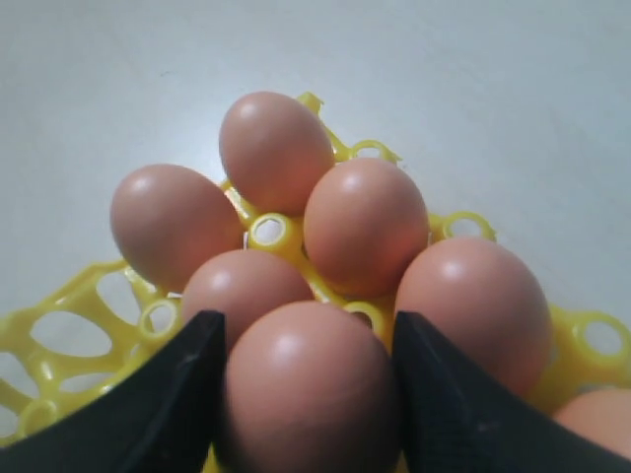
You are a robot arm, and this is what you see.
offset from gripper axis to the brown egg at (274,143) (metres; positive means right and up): -0.012, +0.036
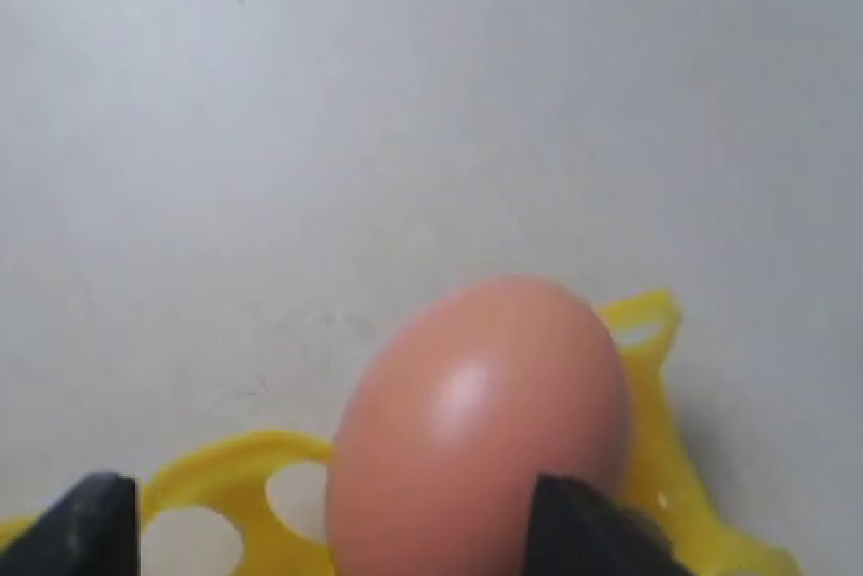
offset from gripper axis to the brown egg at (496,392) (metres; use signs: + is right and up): +0.022, +0.014
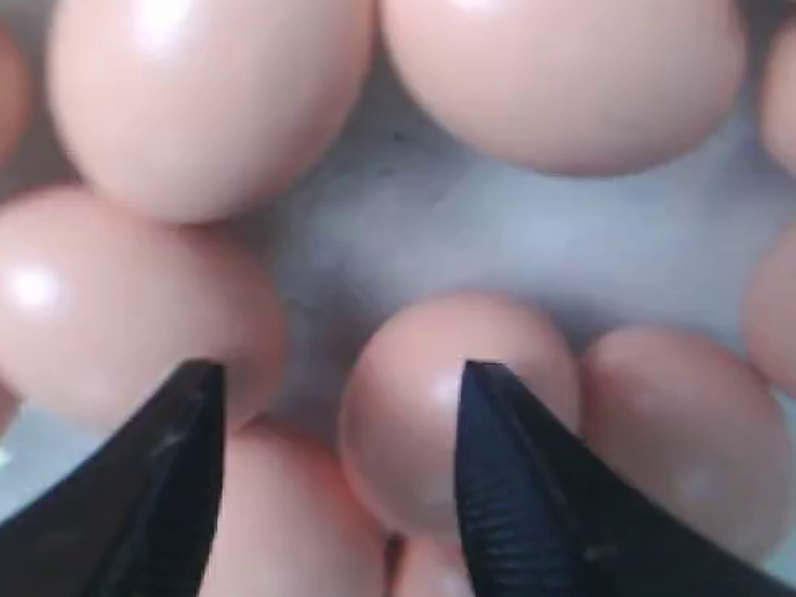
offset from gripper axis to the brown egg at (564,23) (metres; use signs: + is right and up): +0.027, +0.058
